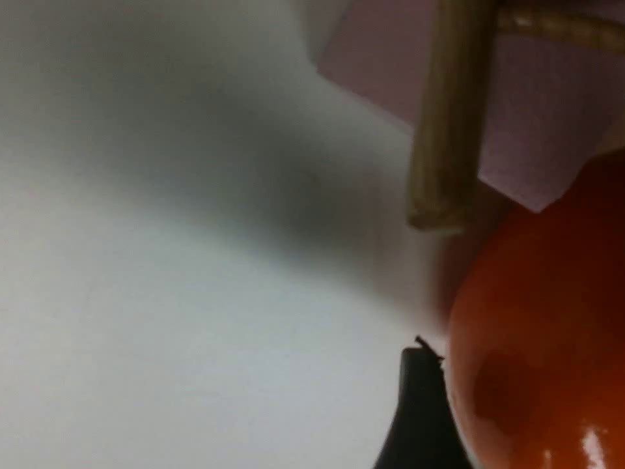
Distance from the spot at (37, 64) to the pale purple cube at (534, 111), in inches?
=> It comes to 3.2 in.
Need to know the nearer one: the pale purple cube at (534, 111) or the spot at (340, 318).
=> Should be the pale purple cube at (534, 111).
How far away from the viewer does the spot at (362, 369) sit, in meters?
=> Depth: 0.156 m.
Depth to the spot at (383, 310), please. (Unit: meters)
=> About 0.150 m.
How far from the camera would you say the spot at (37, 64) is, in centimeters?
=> Its depth is about 9.5 cm.
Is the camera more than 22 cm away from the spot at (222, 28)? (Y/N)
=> N.
